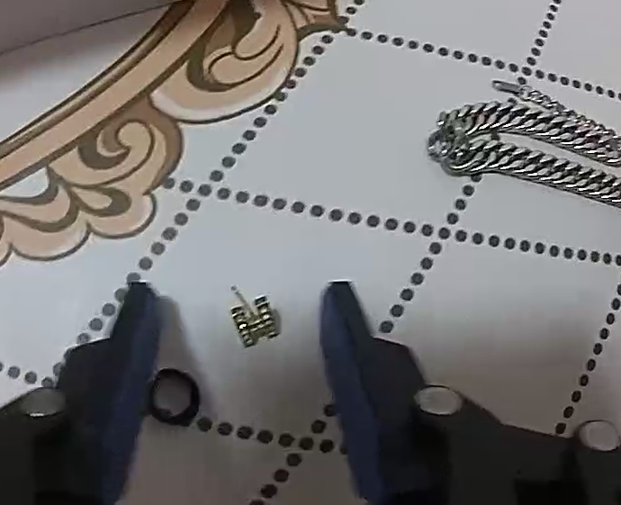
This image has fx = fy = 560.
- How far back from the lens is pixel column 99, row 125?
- 0.138 m
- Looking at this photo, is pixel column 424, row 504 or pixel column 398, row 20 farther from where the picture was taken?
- pixel column 398, row 20
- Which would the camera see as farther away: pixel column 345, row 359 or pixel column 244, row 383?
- pixel column 244, row 383
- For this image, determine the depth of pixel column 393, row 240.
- 0.140 m
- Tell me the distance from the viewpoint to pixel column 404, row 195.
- 0.144 m
